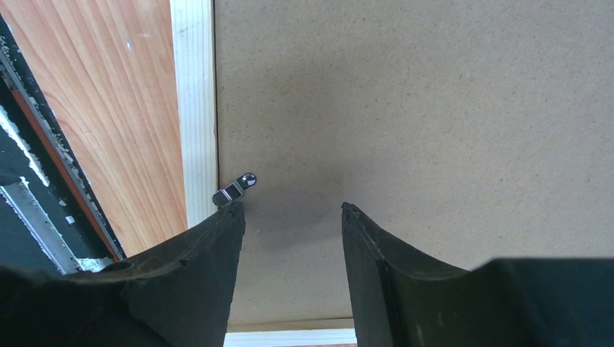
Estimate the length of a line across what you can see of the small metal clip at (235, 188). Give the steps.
Actual span: about 2.4 cm
Edge pixels: (214, 203), (255, 176)
Span in the image = sqrt((255 - 214)^2 + (203 - 176)^2) = 49 px
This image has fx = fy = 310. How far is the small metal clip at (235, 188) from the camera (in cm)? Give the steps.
Depth = focal length * actual span / span in the image = 310 * 2.4 / 49 = 15.2 cm
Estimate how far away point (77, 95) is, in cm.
13.2
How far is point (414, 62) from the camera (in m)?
0.143
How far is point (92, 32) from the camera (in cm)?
12.3
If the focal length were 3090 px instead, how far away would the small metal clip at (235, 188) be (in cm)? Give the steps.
Depth = focal length * actual span / span in the image = 3090 * 2.4 / 49 = 151.3 cm
